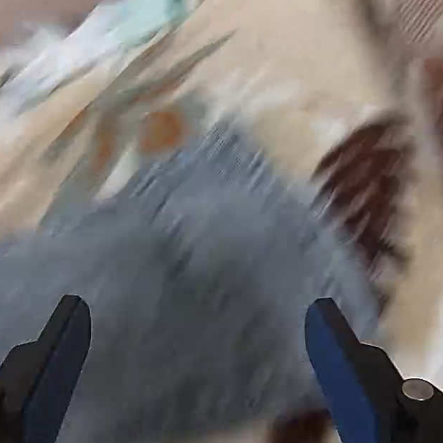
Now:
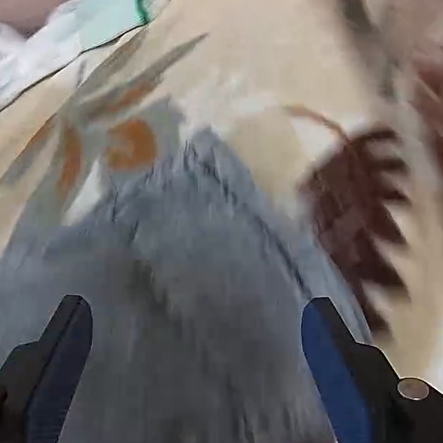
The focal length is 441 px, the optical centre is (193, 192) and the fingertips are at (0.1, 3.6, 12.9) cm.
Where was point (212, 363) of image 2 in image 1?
[226, 327]
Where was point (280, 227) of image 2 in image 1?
[293, 207]
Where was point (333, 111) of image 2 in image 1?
[347, 102]
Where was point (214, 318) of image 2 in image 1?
[230, 287]
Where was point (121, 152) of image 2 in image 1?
[151, 138]
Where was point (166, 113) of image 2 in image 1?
[195, 102]
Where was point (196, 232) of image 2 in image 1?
[216, 210]
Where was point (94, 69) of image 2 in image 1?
[129, 63]
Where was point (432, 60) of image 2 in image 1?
[435, 54]
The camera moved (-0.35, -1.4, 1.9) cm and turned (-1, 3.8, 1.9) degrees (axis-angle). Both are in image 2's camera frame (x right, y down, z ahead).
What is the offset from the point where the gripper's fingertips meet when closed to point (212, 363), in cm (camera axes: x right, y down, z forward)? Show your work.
Same point in image 1: (226, 327)
Lens distortion: too large to triangulate
Estimated depth ~ 17.6 cm
Right of the camera ~ 0.8 cm
Down from the camera ~ 7.2 cm
From the fingertips = (right, down, depth) - fingertips = (0.8, 7.2, 17.6) - (0.1, 3.6, 12.9) = (0.7, 3.6, 4.7) cm
If I closed now, would that point be between the fingertips? no
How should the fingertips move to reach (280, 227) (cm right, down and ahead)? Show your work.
Same point in image 1: (293, 207)
Lens distortion: small
With the camera's turn undone = (293, 207) rotated by (1, -3.8, -1.9) degrees = (263, 196)
Shift in y = 196 - 227 = -31 px
Pixels from centre = 196 - 192 = 4 px
Depth = (focal length * move down - pixels from centre * move ahead) / shift = (441 * (-1.4) - 4 * 1.9) / (-31) = (-617.4 - 7.6) / (-31) = -625 / (-31) = 20.2 cm
Right of the camera = (x - centre x) * depth / focal length = (280 - 193) * 20.2 / 441 = 4.0 cm
Down from the camera = (y - centre y) * depth / focal length = (227 - 192) * 20.2 / 441 = 1.6 cm
From the fingertips = (right, down, depth) - fingertips = (4.0, 1.6, 20.2) - (0.1, 3.6, 12.9) = (3.9, -2.0, 7.3) cm
If I closed now, would that point be between the fingertips? no
